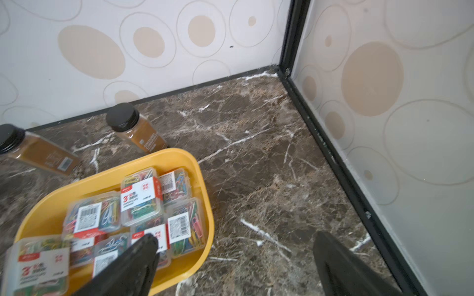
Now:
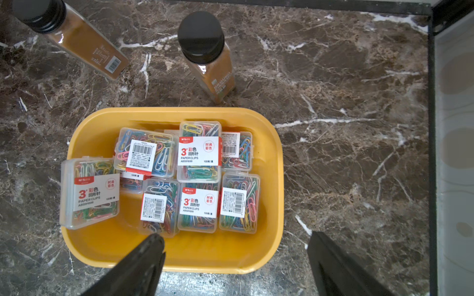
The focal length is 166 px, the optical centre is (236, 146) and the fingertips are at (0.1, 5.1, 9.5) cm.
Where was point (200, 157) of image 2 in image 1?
[140, 197]
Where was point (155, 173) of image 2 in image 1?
[102, 227]
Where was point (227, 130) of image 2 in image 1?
[163, 174]
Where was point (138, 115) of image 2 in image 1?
[83, 186]
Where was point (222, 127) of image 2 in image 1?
[156, 171]
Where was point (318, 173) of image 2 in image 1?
[246, 178]
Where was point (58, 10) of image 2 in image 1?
[18, 136]
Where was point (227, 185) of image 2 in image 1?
[172, 215]
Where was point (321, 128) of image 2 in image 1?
[237, 148]
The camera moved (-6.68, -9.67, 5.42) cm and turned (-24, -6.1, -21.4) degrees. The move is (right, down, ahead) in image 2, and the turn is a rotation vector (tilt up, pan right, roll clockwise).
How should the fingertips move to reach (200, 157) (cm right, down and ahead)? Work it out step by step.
Same point in image 1: (140, 197)
Lens distortion: small
Without the rotation = (140, 197) rotated by (24, 6.1, 21.4) degrees = (163, 93)
Parallax in y = 93 - 157 = -64 px
Pixels from centre = 93 - 146 = -53 px
Depth = (focal length · move down - pixels from centre · move ahead) / parallax = (166 · (-9.67) - (-53) · 5.42) / (-64) = (-1605.22 - (-287.26)) / (-64) = -1317.96 / (-64) = 20.6 cm
Right of the camera = (x - centre x) · depth / focal length = (200 - 236) · 20.6 / 166 = -4.5 cm
Down from the camera = (y - centre y) · depth / focal length = (157 - 146) · 20.6 / 166 = 1.4 cm
Offset = (right, down, depth) - fingertips = (-4.5, 1.4, 20.6) - (0.1, 5.1, 9.5) = (-4.6, -3.7, 11.1) cm
Between the fingers? no
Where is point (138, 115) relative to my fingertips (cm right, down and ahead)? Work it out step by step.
Same point in image 1: (83, 186)
Lens distortion: small, but non-square pixels can throw off triangulation
Depth ≈ 19.9 cm
Right of the camera = (x - centre x) · depth / focal length = (138 - 236) · 19.9 / 166 = -11.7 cm
Down from the camera = (y - centre y) · depth / focal length = (115 - 146) · 19.9 / 166 = -3.7 cm
Offset = (right, down, depth) - fingertips = (-11.7, -3.7, 19.9) - (0.1, 5.1, 9.5) = (-11.8, -8.8, 10.4) cm
Between the fingers? no
